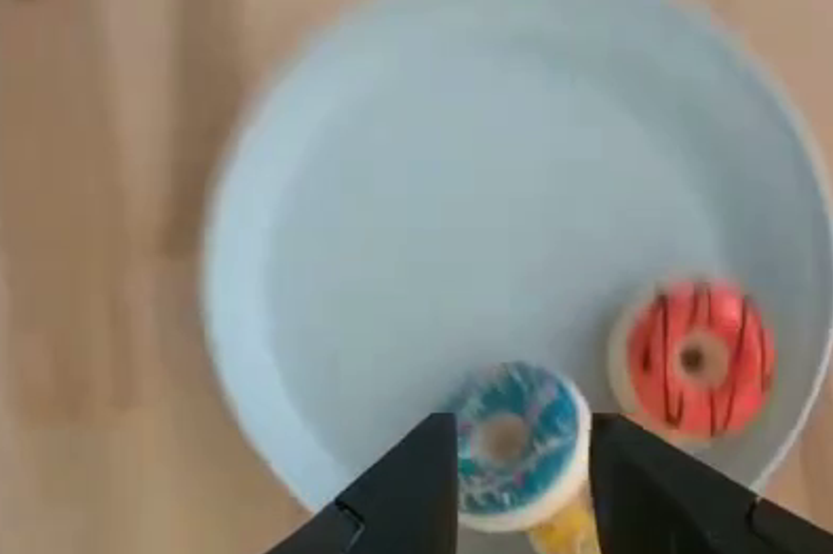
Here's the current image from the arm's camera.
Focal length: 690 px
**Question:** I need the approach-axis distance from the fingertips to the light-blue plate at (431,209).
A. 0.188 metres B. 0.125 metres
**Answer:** B.

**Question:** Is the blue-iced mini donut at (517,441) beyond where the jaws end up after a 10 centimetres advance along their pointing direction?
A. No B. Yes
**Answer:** A.

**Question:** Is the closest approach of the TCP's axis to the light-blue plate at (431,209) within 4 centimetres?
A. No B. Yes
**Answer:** B.

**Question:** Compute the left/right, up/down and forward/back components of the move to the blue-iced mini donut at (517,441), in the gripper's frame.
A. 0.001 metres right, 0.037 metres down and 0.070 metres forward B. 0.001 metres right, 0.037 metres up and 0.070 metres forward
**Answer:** A.

